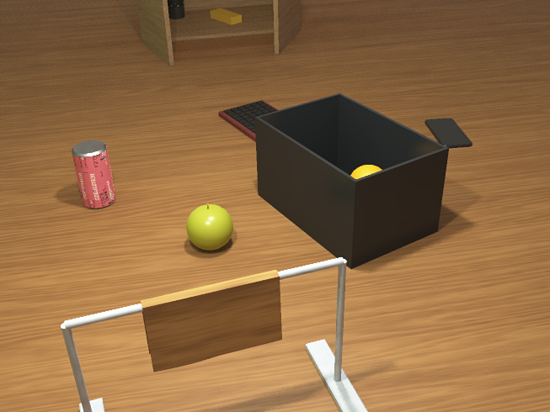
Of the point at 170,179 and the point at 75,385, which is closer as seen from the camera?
the point at 75,385

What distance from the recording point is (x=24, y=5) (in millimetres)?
2613

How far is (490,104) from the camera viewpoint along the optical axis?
5.514 feet

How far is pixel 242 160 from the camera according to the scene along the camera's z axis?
1454 mm

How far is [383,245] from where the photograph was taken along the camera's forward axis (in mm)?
1129

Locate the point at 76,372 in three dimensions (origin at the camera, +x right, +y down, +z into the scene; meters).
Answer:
(-0.220, 0.185, 0.722)

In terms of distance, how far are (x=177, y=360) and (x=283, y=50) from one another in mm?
1492

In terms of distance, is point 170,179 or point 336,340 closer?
point 336,340

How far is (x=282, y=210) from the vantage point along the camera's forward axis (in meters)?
1.255

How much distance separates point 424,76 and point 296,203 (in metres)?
0.838

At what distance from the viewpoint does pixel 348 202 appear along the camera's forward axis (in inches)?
41.48

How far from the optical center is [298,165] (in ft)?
3.779

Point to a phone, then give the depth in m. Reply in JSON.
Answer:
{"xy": [448, 133], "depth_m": 1.527}

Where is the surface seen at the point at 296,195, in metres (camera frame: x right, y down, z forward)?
(0.038, -0.019, 1.192)

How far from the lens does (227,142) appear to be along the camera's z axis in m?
1.531

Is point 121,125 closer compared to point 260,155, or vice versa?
point 260,155

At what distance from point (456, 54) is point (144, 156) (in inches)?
41.54

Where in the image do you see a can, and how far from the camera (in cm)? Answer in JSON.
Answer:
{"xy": [93, 174], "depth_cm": 124.9}

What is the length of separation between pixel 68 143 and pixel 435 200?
872 mm
